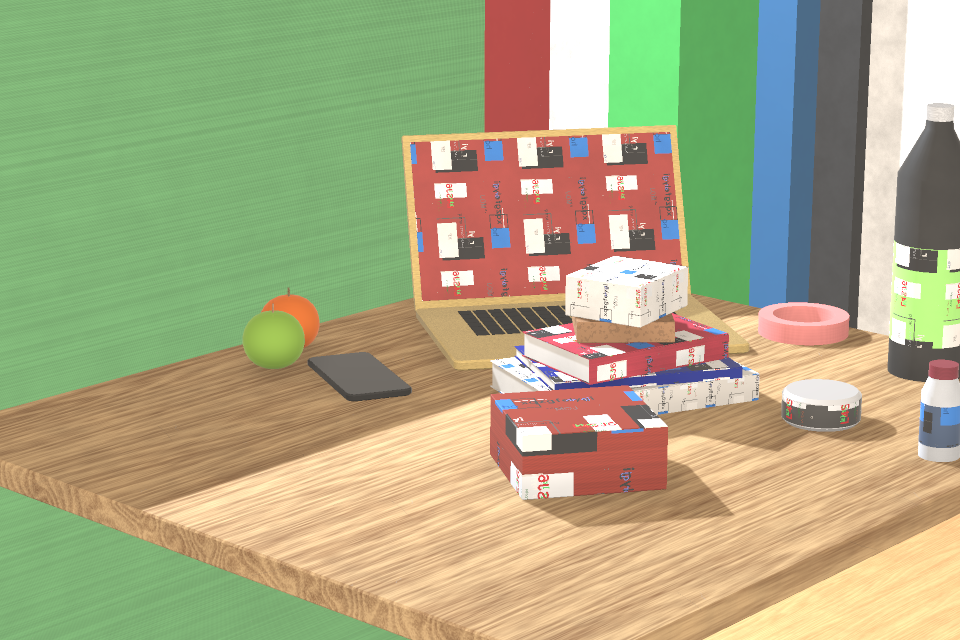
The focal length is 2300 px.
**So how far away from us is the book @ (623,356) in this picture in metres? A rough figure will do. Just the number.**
2.5

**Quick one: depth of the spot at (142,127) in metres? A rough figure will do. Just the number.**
2.8

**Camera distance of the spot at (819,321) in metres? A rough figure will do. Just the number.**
2.8

